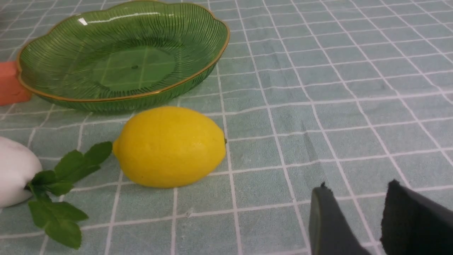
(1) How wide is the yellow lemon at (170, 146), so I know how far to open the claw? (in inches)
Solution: 3.5 inches
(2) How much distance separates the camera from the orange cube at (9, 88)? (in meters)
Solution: 0.362 meters
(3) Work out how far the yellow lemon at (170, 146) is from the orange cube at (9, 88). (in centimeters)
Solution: 25.0 centimeters
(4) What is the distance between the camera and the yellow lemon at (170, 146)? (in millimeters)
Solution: 234 millimeters
